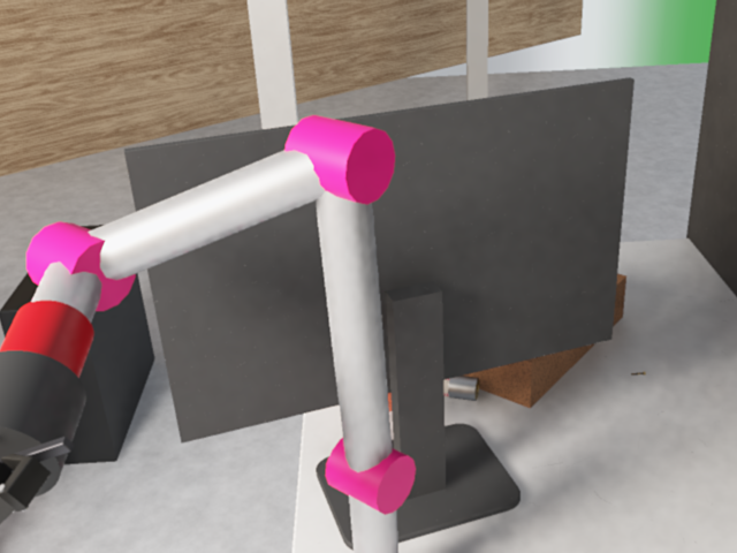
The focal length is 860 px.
Input: Please estimate how far the surface at (487, 463) lies from the battery at (462, 387). [millimeters]
Output: 145
Input: Quick one: depth of the battery at (462, 387) in millimeters?
Output: 1188
Input: Check whether the distance from the camera to the surface at (676, 258) exceeds 3100 millimeters. (yes/no)
Output: no
Input: How far from the camera would you say the surface at (534, 174) is in millimeters?
Output: 913
Input: From where this photo was taken, how far away is the monitor at (453, 274) in millimeters?
Output: 936
Input: Estimate the true distance between the monitor at (453, 274) and the surface at (465, 211). [millimeters]
Output: 74
Input: If you measured straight from the surface at (666, 391) to the surface at (479, 240) with a ruler, what would you get in millimeters?
Output: 448
